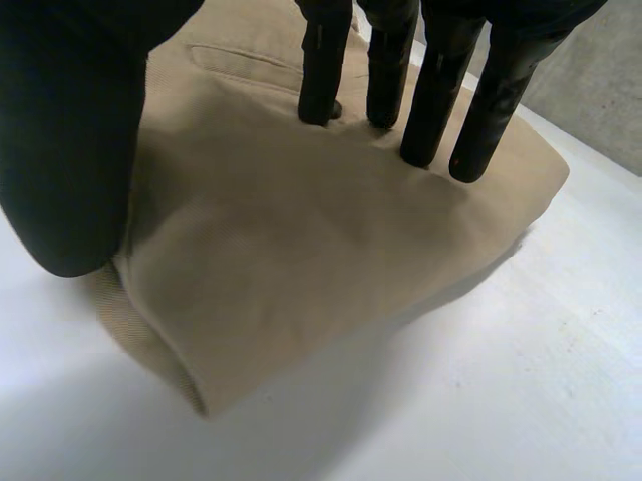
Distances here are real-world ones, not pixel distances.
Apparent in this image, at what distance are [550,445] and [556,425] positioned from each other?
0.034 ft

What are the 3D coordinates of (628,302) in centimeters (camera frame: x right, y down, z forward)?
(17.9, 3.7, 22.5)

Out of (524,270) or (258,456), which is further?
(524,270)

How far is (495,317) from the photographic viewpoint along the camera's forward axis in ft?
0.549

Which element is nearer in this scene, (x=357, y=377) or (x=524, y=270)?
(x=357, y=377)

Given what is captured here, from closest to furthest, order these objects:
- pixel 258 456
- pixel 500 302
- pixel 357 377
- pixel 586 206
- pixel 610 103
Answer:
pixel 258 456 → pixel 357 377 → pixel 500 302 → pixel 586 206 → pixel 610 103

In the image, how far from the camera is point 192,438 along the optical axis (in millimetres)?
93

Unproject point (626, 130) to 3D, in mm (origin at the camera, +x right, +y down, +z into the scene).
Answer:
(464, -160, 588)

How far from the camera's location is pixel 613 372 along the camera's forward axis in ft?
0.550

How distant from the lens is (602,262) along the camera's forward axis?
0.257 meters

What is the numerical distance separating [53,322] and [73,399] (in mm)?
26

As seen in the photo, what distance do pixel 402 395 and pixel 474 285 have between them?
8.1 centimetres

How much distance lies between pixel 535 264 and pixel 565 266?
2.8 centimetres

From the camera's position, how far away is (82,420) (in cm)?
9.0

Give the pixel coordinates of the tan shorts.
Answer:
(302, 230)

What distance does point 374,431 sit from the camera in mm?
109

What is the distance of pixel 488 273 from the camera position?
0.194 m

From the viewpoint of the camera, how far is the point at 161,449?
0.294 ft
